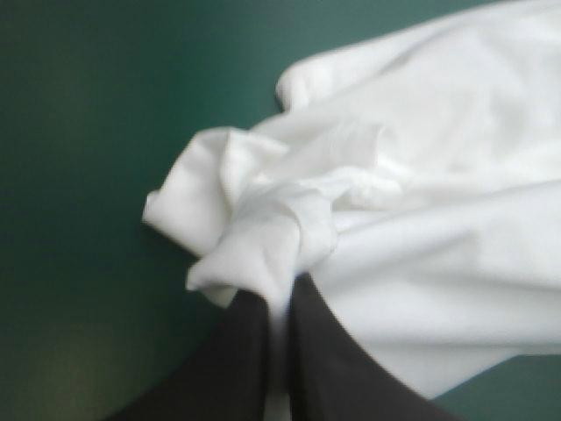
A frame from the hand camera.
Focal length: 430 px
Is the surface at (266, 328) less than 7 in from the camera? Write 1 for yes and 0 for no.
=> 1
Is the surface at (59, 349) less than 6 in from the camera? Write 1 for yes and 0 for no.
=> 0
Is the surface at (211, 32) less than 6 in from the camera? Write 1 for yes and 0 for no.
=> 0
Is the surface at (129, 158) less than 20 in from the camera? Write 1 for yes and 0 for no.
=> 1
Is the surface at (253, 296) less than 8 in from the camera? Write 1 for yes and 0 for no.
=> 1
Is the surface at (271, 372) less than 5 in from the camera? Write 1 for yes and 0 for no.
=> 1
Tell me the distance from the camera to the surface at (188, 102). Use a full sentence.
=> From the lens, the surface at (188, 102) is about 10.0 in away.
